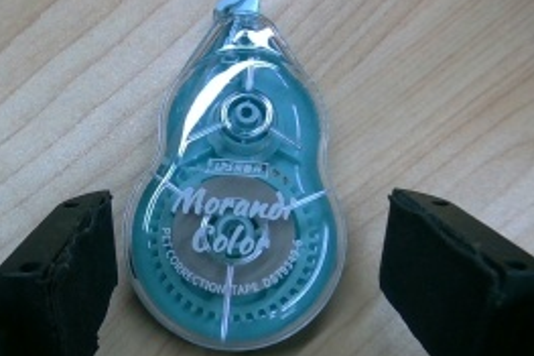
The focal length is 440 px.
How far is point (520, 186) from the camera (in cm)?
11.6
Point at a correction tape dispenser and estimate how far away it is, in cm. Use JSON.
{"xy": [236, 180], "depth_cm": 10.3}
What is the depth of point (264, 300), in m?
0.10
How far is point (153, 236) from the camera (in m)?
0.10
